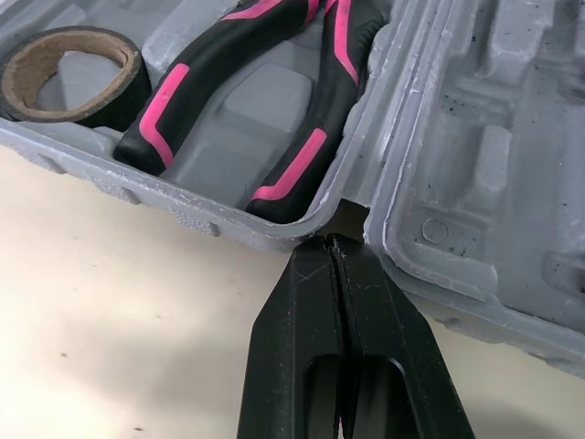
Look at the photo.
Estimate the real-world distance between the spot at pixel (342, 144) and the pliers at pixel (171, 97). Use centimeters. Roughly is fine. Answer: 5 cm
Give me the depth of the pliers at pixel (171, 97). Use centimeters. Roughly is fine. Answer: 10 cm
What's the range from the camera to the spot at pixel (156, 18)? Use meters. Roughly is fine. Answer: 0.14 m
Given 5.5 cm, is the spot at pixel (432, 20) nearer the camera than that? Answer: no
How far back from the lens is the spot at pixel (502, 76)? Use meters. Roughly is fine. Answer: 0.13 m
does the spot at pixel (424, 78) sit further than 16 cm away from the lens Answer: no
